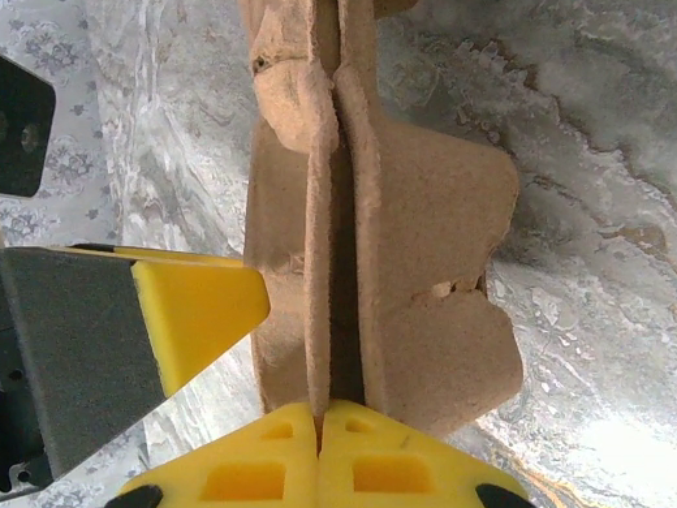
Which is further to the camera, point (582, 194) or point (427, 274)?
point (582, 194)

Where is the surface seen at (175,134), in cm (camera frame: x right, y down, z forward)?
(-11.5, -8.4, 35.0)

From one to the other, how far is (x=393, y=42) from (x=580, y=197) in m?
0.084

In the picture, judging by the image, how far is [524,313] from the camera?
0.517 feet

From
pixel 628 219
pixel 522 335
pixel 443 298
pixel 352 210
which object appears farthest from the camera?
pixel 522 335

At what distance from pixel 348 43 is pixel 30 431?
12.7cm

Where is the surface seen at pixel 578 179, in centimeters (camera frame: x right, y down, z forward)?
(6.3, -2.0, 13.6)

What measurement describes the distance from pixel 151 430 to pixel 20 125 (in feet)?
1.603

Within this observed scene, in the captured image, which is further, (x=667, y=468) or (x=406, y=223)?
(x=667, y=468)

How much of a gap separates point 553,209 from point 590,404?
0.183 feet

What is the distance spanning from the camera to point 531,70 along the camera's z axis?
0.458 feet

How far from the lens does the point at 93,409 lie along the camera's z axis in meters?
0.123

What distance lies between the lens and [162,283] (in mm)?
125

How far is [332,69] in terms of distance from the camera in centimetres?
9.2

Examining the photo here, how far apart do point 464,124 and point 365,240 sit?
9.1cm

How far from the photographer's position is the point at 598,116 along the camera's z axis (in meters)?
0.129

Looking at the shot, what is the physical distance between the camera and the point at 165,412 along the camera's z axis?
20.01 inches

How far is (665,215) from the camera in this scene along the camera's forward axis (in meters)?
0.122

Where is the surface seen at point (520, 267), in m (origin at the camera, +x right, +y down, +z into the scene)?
(0.054, 0.004, 0.156)

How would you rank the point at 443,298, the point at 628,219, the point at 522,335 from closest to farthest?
the point at 443,298
the point at 628,219
the point at 522,335

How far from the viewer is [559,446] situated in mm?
158

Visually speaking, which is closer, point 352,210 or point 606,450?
point 352,210
